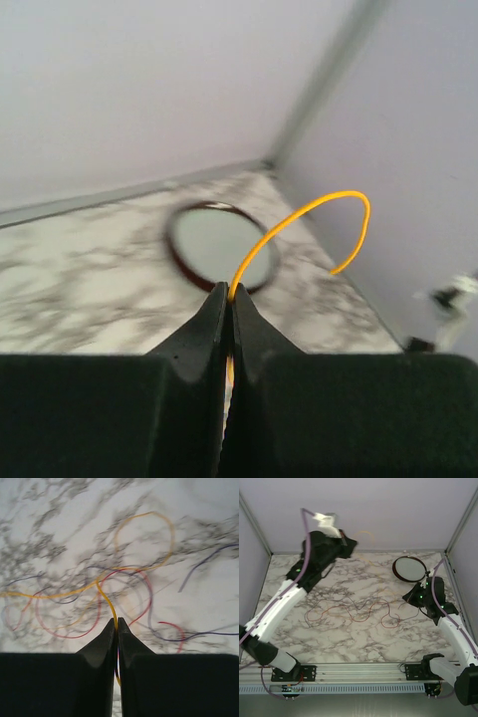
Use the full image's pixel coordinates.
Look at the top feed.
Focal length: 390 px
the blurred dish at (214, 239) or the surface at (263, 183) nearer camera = the blurred dish at (214, 239)
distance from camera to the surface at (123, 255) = 63 cm
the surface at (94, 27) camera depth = 46 cm
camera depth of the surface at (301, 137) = 88 cm
